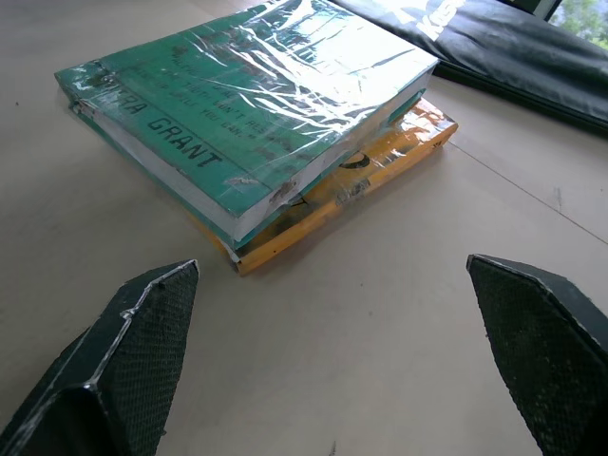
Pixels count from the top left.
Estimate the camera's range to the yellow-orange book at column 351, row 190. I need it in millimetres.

Roughly 259 mm.

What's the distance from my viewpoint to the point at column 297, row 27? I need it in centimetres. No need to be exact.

The camera is 31 cm from the point at column 297, row 27.

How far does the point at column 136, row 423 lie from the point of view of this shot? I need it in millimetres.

It's roughly 65 mm from the lens.

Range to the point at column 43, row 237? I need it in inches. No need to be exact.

About 9 in.

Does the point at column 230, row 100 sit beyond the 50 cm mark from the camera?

No.

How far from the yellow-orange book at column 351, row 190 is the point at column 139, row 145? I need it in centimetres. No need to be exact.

I'd say 14 cm.

